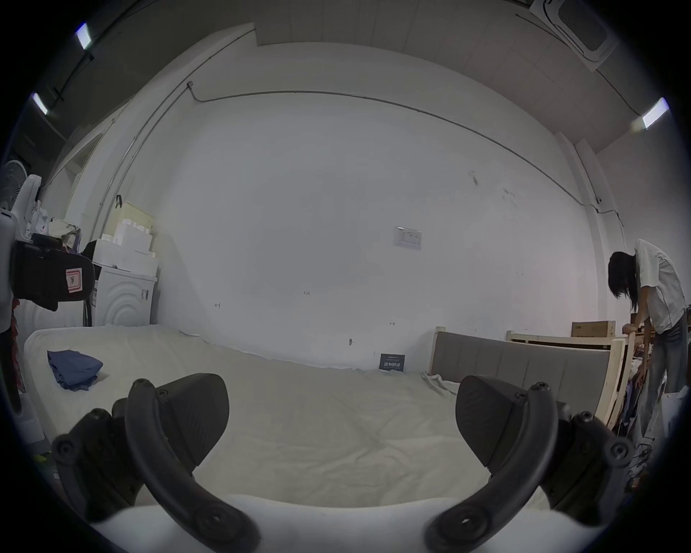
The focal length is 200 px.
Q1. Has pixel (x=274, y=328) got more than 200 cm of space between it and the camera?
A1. No.

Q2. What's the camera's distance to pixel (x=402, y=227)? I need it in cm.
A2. Approximately 150 cm.

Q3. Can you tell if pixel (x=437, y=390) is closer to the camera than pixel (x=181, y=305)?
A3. Yes.

